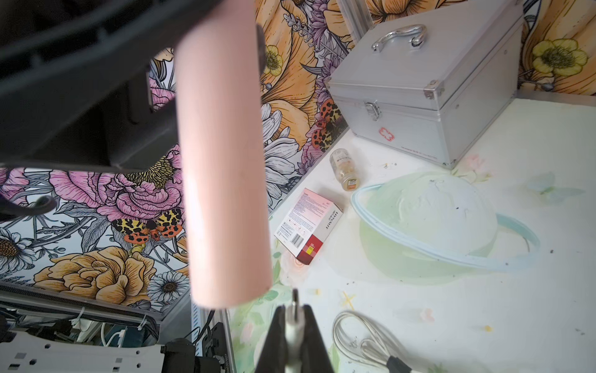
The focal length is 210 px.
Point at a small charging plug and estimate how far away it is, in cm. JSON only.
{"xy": [294, 317], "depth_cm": 8.2}
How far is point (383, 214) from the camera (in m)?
0.40
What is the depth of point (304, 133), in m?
0.61
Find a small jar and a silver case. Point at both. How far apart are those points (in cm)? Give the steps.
Small jar: pixel (343, 168), depth ≈ 45.6 cm
Silver case: pixel (419, 97), depth ≈ 28.9 cm
Gap across the image ≈ 9.8 cm
Depth gap = 45.6 - 28.9 = 16.7 cm
Straight-line distance = √(gap across the image² + depth gap²) = √(9.8² + 16.7²) = 19.4 cm
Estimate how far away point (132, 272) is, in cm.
57.9
